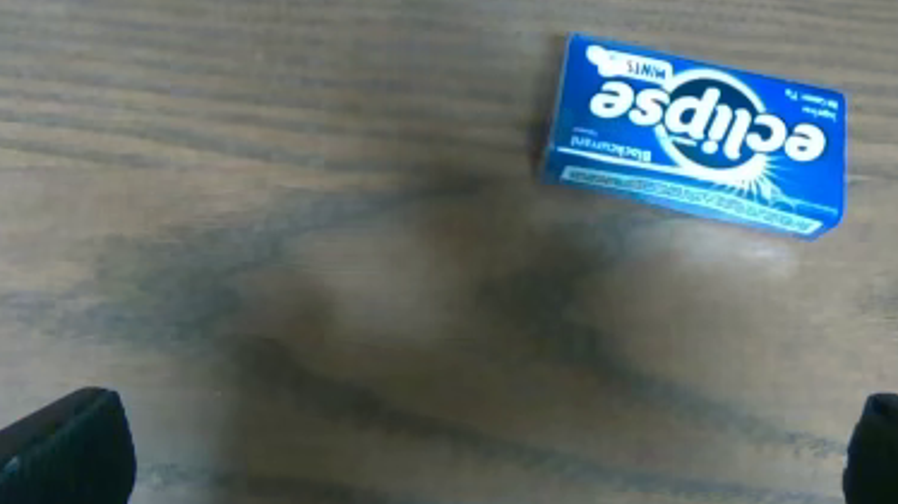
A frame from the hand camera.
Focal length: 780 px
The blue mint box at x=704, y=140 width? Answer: 3.9 cm, roughly.
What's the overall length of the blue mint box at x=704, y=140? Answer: I'd guess 7.5 cm.
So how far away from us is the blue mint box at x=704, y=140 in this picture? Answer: 19.8 cm or so.
